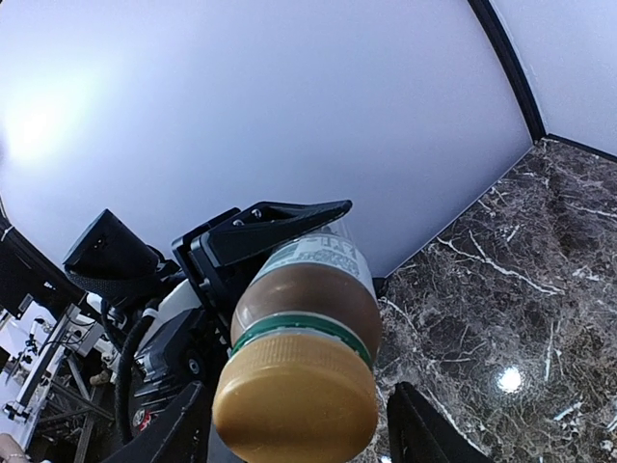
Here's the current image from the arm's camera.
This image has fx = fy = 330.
Q1. Depth ordering question: the spot at (202, 158) in front of the spot at (454, 169) relative to the camera? Yes or no?
A1. yes

Q2. Please compute the straight-line distance between the spot at (202, 158) and the spot at (528, 245). (in centimeters)
A2. roughly 57.1 cm

Q3. I'm checking: the spot at (528, 245) further than 20 cm from the camera? Yes or no?
A3. yes

